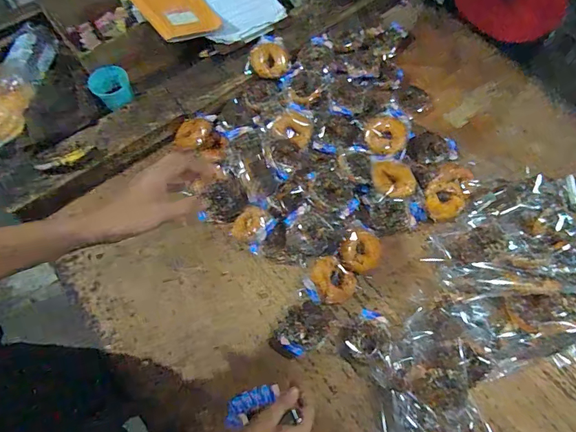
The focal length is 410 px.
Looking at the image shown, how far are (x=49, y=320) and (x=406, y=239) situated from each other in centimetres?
73.8

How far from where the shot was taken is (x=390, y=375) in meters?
0.763

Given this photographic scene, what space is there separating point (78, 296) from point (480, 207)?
858 millimetres

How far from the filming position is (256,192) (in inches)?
35.37

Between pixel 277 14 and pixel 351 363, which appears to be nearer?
pixel 351 363

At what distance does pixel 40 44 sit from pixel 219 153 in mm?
538

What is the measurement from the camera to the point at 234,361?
0.806 m

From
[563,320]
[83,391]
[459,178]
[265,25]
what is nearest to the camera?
[563,320]

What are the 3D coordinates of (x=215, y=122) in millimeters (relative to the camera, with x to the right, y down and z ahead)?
(-167, -220, 980)

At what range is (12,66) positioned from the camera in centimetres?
103.9

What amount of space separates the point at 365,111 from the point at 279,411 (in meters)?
0.707

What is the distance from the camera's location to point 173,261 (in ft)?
2.936

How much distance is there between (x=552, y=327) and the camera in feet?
2.316

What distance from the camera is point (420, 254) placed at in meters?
0.874

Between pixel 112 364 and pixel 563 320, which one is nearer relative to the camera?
pixel 563 320

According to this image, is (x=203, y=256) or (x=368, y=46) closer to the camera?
(x=203, y=256)

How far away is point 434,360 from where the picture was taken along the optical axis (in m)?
0.726

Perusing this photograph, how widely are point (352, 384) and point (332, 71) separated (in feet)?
2.399

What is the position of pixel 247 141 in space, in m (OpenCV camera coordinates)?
(-0.089, -0.167, 0.932)

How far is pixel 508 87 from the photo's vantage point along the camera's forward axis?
1.050 m

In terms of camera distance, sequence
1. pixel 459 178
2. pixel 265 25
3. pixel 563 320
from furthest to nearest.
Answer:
pixel 265 25, pixel 459 178, pixel 563 320

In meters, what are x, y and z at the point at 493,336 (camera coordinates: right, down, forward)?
(0.375, 0.220, 0.725)

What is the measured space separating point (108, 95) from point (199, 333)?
0.589m
